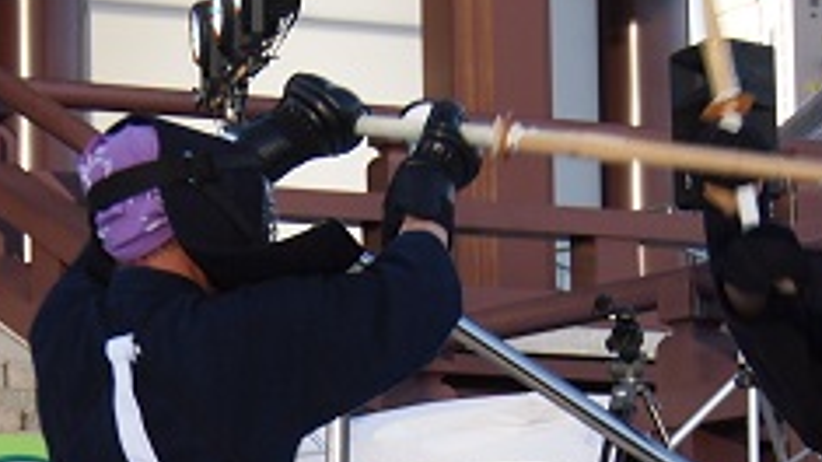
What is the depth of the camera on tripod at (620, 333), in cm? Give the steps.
Opposite edges: (607, 295), (627, 364)
Physical size ≈ 24.4 cm
Size in the image = √((627 − 607)² + (364 − 295)²) = 72 px
Focal length ≈ 3690 px
Depth = focal length × physical size / size in the image = 3690 × 24.4 / 72 = 1250.5 cm
